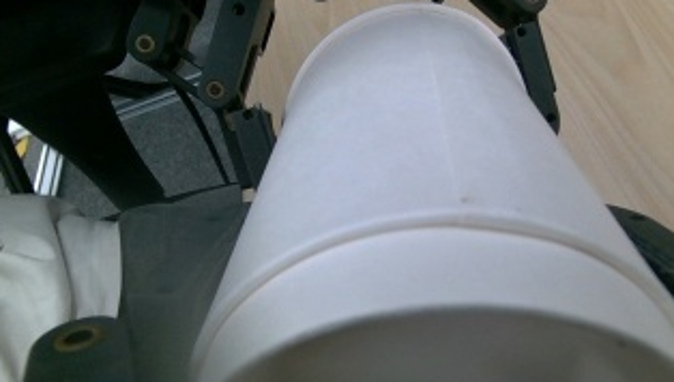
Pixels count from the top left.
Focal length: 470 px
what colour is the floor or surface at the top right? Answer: Light wood brown
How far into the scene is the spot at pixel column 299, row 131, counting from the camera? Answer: ~8.9 cm
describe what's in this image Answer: A large white cup fills the middle of the view between black jointed gripper fingers, with a pale wood-look surface at the top right and grey and white fabric at the lower left.
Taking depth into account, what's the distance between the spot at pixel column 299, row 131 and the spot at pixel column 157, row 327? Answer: ~4.1 cm
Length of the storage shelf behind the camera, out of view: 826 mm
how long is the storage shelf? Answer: The storage shelf is 826 mm long.
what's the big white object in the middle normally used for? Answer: It's a cup, normally used for holding drinks.
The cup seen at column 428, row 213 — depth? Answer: ~5.5 cm
